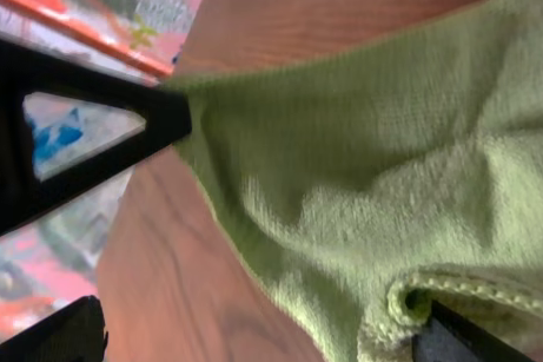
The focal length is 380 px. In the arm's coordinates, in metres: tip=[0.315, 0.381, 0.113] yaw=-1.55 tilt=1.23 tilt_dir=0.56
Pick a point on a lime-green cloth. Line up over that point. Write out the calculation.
Lime-green cloth: at (414, 163)
Spot straight below the gripper: (494, 357)
Error right in the picture ≈ 0.002 m
Error up in the picture ≈ 0.081 m
Picture right, in the arm's axes = (cos(yaw), sin(yaw)) = (cos(-1.55), sin(-1.55)) = (0.021, -1.000)
Picture up, in the arm's axes = (-sin(yaw), cos(yaw)) = (1.000, 0.021)
Move = error right × picture right + error up × picture up = 0.002 × (0.021, -1.000) + 0.081 × (1.000, 0.021) = (0.081, 0.000) m
Goal = tip + move = (0.315, 0.381) + (0.081, 0.000) = (0.396, 0.381) m
Length of the move = √(0.081² + 0.000²) = 0.081 m
Lined up to begin with (within 0.02 m)? 0.081 ≥ 0.02, so no
